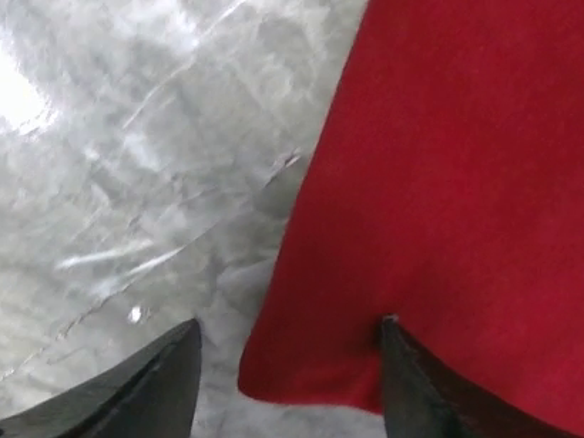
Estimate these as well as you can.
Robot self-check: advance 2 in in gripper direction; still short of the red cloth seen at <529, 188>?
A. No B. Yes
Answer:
A.
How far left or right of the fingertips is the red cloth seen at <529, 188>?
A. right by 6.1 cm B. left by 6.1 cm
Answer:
A.
